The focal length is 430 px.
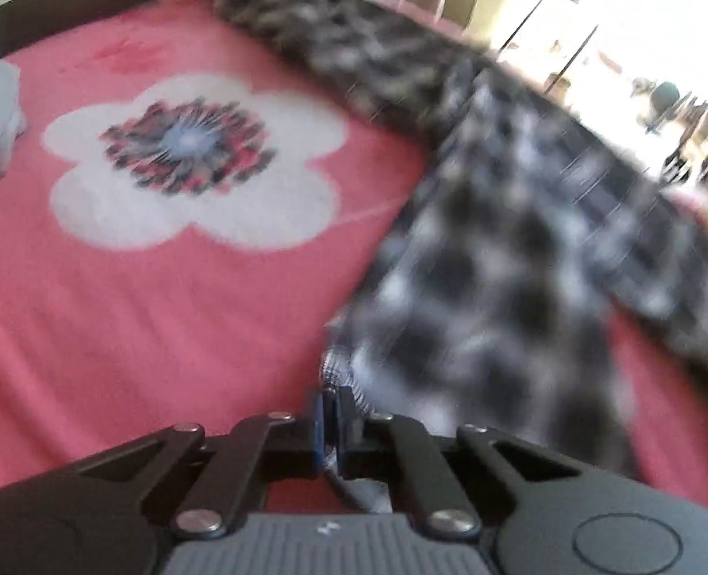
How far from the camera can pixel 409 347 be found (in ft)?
0.706

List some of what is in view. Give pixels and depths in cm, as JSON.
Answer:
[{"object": "pink flowered bed", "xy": [92, 315], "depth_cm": 19.4}, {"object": "black-and-white plaid shirt", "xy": [506, 270], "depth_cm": 26.0}]

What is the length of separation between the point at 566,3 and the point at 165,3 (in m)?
1.712

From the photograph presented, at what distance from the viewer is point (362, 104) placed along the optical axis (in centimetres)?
34.3

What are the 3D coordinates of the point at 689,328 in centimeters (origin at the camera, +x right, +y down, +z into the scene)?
(27.2, 3.1, 26.5)

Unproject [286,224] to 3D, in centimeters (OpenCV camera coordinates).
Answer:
(-4.1, -3.8, 25.4)

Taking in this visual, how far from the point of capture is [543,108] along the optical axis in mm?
406

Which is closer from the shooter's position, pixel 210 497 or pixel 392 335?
pixel 210 497

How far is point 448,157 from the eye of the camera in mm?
317

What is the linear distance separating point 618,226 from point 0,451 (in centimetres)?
44.9

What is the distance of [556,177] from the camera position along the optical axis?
0.332 m

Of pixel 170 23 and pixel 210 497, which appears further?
pixel 170 23

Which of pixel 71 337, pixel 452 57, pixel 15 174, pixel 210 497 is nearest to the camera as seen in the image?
pixel 210 497

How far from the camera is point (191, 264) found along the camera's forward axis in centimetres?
22.5

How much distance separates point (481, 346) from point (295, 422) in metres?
0.147

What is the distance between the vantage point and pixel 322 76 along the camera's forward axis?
1.185ft

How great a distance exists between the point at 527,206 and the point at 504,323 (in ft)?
0.375

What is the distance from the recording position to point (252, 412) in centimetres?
18.3
